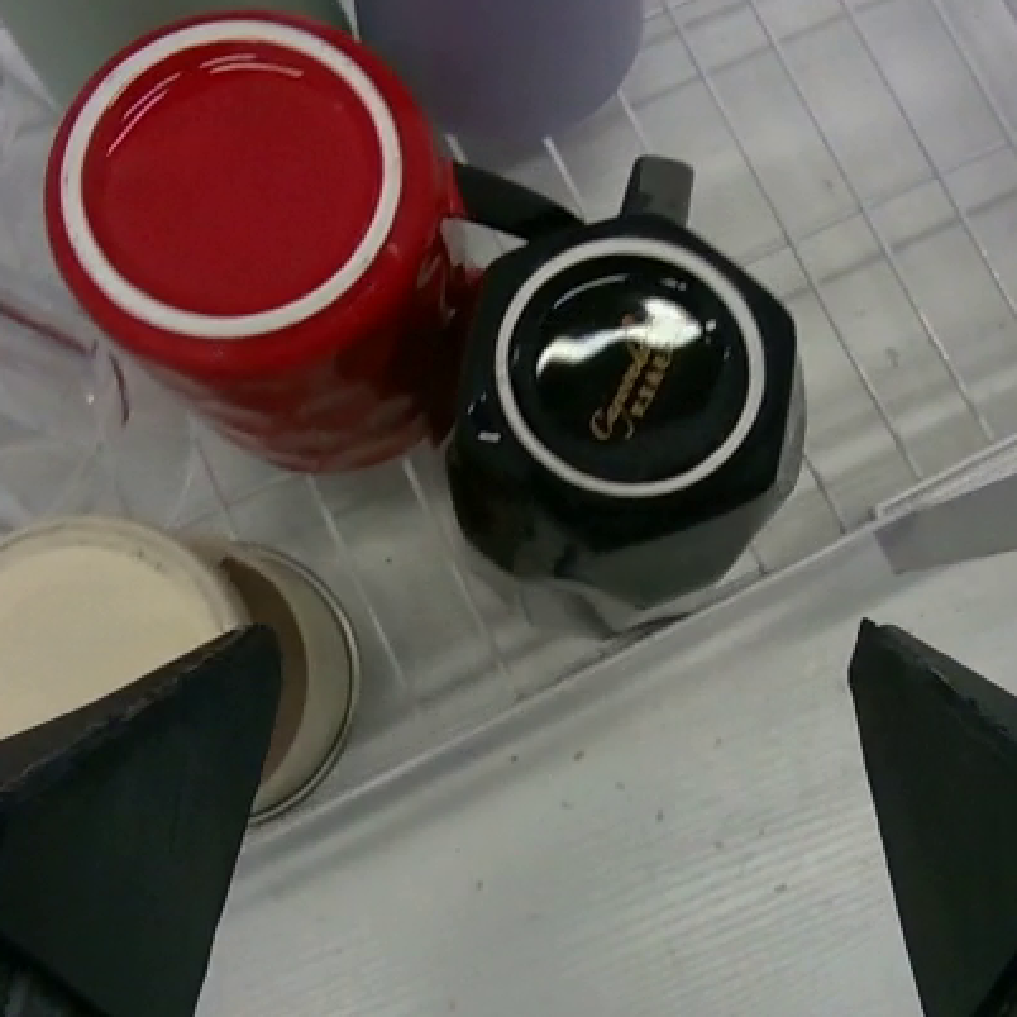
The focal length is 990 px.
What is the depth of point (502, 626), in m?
0.32
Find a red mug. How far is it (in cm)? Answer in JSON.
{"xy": [254, 196], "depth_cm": 19.8}
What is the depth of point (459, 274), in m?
0.23
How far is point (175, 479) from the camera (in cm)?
31.9
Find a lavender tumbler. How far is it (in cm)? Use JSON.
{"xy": [507, 24], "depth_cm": 24.8}
